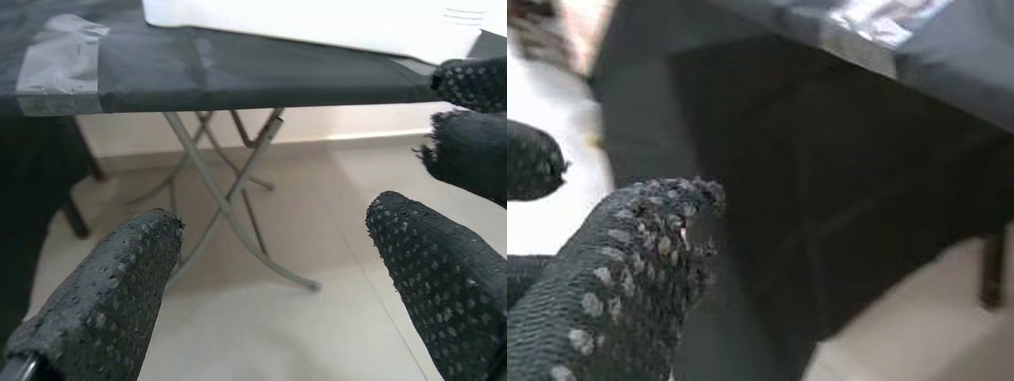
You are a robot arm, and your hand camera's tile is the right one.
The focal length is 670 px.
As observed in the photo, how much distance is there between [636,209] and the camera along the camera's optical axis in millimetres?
89

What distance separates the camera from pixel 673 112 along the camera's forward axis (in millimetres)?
552

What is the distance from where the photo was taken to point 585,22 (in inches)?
34.15

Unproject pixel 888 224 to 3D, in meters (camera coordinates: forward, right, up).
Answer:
(0.817, 0.160, -0.042)

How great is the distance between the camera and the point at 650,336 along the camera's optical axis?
0.078m

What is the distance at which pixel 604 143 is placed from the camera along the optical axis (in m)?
0.596

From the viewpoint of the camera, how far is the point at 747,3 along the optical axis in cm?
42.2

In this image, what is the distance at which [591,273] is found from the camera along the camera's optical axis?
2.89 inches

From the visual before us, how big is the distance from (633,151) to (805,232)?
23.1 centimetres

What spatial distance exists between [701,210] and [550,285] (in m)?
0.031

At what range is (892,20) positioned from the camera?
13.78 inches

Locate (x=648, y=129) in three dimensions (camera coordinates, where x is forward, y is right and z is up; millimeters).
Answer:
(565, -91, 51)

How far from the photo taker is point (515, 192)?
196 millimetres

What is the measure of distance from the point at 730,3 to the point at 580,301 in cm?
39.4

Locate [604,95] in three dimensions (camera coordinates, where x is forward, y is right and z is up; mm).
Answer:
(563, -126, 78)
